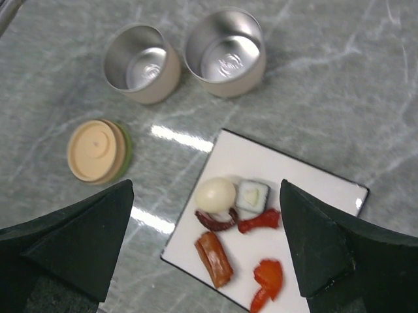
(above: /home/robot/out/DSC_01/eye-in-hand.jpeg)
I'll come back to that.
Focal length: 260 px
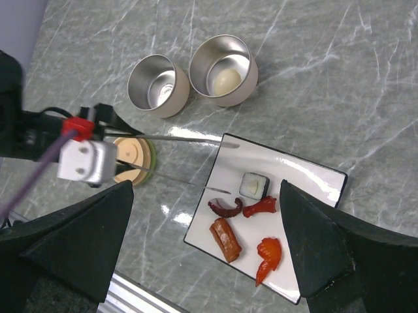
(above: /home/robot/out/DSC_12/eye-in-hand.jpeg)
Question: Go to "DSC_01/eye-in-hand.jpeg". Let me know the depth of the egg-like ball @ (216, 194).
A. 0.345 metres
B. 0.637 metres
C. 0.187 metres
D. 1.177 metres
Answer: A

